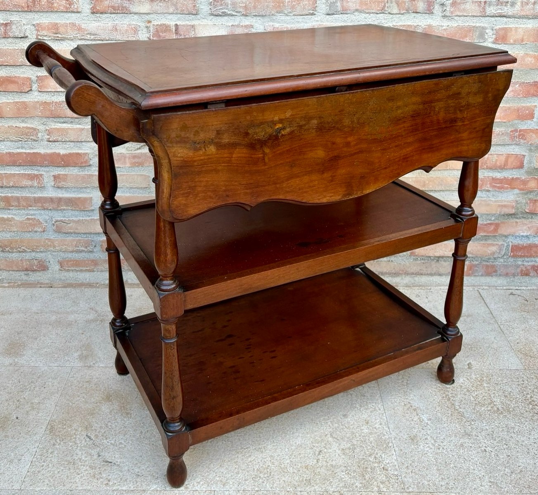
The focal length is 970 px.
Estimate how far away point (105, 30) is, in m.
2.080
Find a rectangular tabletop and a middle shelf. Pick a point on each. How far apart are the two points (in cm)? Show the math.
Rectangular tabletop: at (275, 63), depth ≈ 159.7 cm
Middle shelf: at (283, 239), depth ≈ 173.7 cm
Difference in the image plane ≈ 29.1 cm
Depth difference = 173.7 − 159.7 = 14.0 cm
Straight-line distance = √(difference in the image plane² + depth difference²) = √(29.1² + 14.0²) = 32.3 cm
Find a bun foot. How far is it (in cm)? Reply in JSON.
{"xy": [446, 371], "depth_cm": 198.0}
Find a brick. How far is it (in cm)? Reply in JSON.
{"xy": [86, 31], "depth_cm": 207.6}
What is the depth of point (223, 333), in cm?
194.7
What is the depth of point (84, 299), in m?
2.286
